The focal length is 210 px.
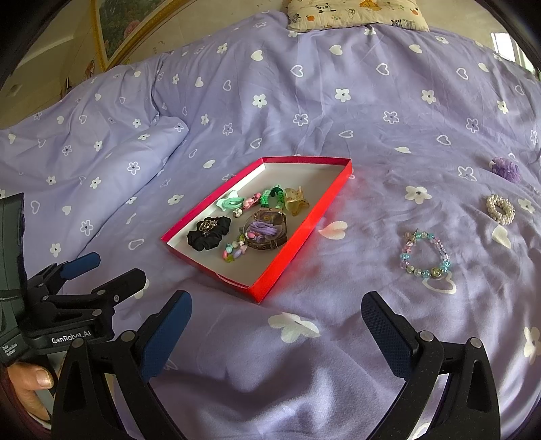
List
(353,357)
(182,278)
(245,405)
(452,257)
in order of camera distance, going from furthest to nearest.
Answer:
1. (182,278)
2. (452,257)
3. (353,357)
4. (245,405)

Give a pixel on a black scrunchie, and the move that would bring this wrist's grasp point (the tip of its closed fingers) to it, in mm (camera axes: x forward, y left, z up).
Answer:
[208, 233], offset (171, 101, 35)

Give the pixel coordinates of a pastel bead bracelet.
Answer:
[426,250]

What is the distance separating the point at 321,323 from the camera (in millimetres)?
163

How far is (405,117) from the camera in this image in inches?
15.46

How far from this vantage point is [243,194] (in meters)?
0.396

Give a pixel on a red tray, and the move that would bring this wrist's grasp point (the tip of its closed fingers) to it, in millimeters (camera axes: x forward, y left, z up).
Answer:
[298, 244], offset (103, -25, 23)

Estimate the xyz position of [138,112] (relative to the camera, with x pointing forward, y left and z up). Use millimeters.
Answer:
(669, 613, 537)

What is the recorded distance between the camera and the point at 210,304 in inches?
7.16

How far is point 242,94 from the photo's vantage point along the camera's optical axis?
52.1 cm

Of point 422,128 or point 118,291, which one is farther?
point 422,128

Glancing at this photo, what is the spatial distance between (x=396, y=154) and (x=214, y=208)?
1.201 ft

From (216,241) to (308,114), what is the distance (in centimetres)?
43.6

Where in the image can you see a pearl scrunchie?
(500, 208)

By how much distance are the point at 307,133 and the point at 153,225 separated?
43.0 cm

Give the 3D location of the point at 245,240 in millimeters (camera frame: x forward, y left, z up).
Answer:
(263, 38, -10)

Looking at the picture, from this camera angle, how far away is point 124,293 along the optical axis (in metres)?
0.123

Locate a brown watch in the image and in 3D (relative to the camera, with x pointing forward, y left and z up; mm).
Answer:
[266, 230], at (255, 10, 2)

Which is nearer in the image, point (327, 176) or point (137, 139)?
point (327, 176)

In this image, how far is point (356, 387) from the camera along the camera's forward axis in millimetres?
92

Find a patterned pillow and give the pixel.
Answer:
[355, 13]

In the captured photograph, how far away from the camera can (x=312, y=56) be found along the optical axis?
0.419 meters

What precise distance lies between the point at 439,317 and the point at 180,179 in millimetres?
610
